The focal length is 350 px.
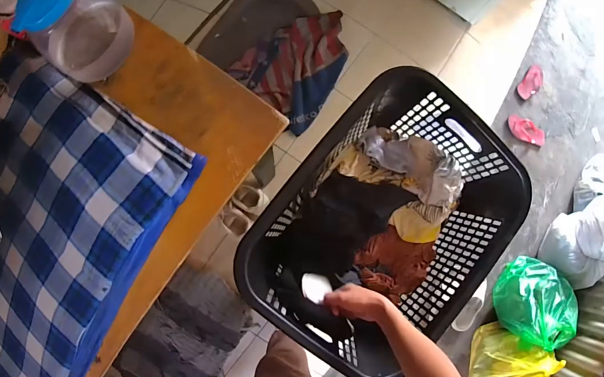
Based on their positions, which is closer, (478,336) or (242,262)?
(242,262)

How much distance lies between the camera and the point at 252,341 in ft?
3.80

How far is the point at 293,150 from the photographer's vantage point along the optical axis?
1.21 meters

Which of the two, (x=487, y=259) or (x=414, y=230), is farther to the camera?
(x=414, y=230)

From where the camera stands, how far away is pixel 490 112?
127.0cm

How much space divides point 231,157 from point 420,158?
0.48m

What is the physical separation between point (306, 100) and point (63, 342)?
3.441ft

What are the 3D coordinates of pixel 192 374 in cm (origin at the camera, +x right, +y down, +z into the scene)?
(-39.7, 67.5, 111.5)

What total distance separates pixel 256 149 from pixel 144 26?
0.922 ft

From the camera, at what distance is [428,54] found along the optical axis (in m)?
1.28

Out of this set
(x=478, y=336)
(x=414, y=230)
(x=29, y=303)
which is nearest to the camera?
(x=29, y=303)

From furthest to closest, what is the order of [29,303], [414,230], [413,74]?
[414,230], [413,74], [29,303]

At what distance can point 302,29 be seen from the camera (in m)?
1.23

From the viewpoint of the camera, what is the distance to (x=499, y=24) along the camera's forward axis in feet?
4.50

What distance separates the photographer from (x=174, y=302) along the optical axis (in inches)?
43.78

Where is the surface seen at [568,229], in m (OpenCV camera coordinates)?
(1.049, 0.154, 1.093)

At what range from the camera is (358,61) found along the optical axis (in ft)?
4.06

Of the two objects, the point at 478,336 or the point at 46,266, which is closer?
the point at 46,266

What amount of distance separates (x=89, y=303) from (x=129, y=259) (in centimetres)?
10.2

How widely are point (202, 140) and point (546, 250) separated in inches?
53.54

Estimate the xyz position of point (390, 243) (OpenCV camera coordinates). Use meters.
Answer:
(0.204, 0.126, 0.787)

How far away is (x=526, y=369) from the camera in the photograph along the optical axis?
93.3 cm

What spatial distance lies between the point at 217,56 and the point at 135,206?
952mm
